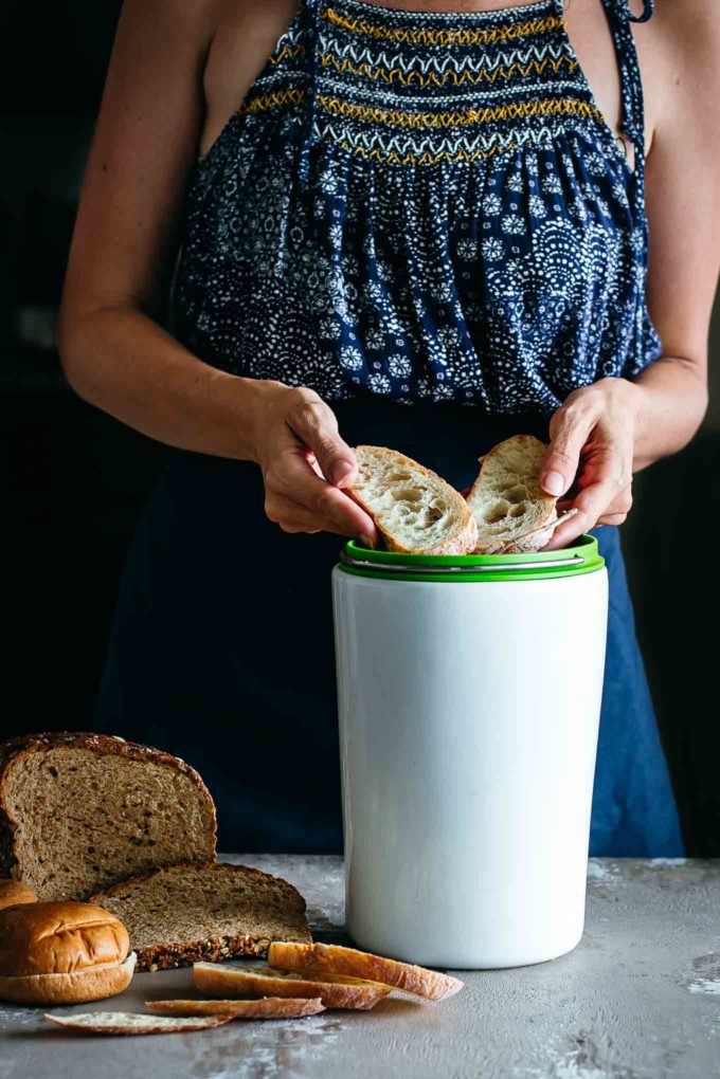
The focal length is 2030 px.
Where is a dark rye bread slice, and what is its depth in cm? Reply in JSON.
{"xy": [205, 914], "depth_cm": 138.0}
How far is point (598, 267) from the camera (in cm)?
162.3
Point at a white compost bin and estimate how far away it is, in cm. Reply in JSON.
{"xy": [468, 750], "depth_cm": 128.1}
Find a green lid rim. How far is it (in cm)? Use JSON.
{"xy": [474, 561], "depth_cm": 125.2}
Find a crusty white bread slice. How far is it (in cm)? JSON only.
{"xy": [363, 967], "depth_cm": 125.6}
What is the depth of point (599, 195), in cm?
164.4
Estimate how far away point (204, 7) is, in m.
1.660
